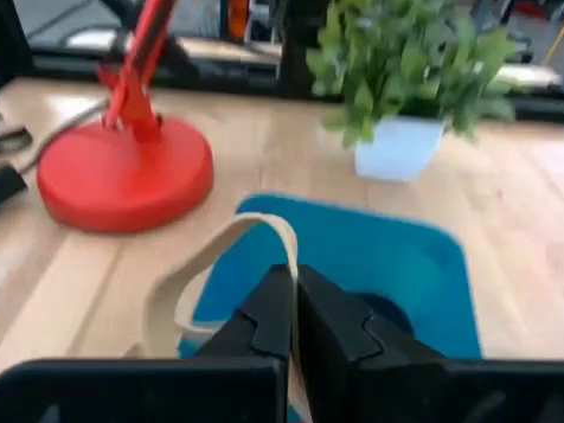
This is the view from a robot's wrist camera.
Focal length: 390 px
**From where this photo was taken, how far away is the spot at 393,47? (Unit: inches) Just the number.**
11.1

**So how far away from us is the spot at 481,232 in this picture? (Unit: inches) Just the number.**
13.0

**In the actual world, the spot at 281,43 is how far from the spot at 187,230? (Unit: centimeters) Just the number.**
25.3

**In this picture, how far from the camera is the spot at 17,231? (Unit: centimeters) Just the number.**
27.8

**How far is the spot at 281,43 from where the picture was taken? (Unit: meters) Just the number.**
0.430

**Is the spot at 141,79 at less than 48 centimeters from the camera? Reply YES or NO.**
YES

